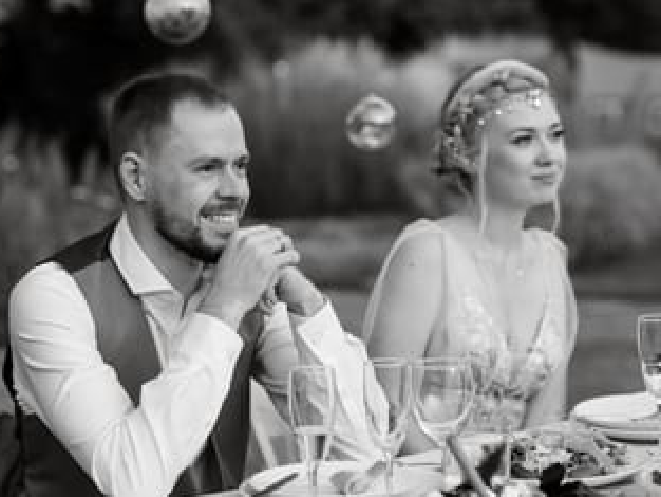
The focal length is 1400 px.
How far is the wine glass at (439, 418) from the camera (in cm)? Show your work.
Edge pixels: (445, 357), (445, 467)
Real size: about 15.9 cm
Apparent size = 467 - 357 = 110 px
Depth = focal length * real size / apparent size = 1400 * 15.9 / 110 = 202.4 cm
